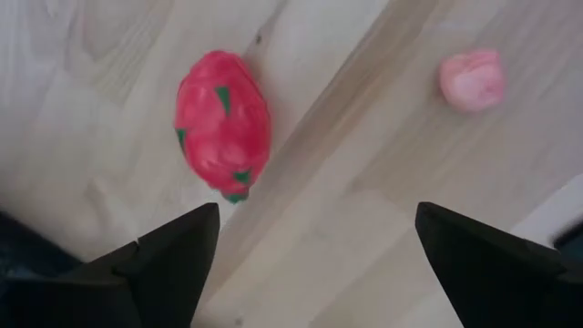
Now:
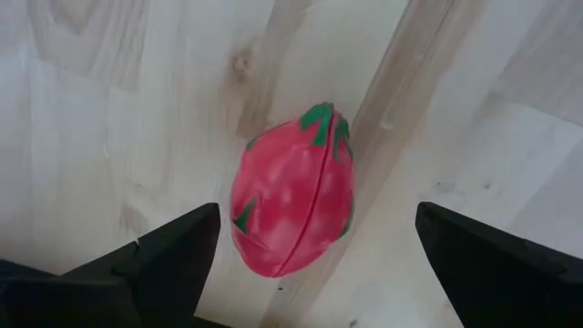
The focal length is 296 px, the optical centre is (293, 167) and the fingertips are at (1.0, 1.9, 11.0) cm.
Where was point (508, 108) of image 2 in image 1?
[367, 193]
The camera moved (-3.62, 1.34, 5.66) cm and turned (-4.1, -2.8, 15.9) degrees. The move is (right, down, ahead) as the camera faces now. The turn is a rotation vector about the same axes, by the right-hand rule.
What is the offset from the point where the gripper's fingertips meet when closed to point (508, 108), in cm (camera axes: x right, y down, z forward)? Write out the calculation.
Same point in image 1: (367, 193)
Lens distortion: small
Without the rotation = (367, 193) rotated by (4.1, 2.8, -15.9) degrees = (384, 149)
Shift in x = 384 − 508 = -124 px
Pixels from centre = 384 − 293 = 91 px
Depth = (focal length × move right − pixels from centre × move ahead) / shift = (296 × (-3.62) − 91 × 5.66) / (-124) = (-1071.52 − 515.06) / (-124) = -1586.58 / (-124) = 12.8 cm
Right of the camera ≈ 9.5 cm
Down from the camera ≈ -2.5 cm
Offset = (right, down, depth) − fingertips = (9.5, -2.5, 12.8) − (1.0, 1.9, 11.0) = (8.5, -4.4, 1.8) cm
If I closed now, would that point be between the fingertips? no
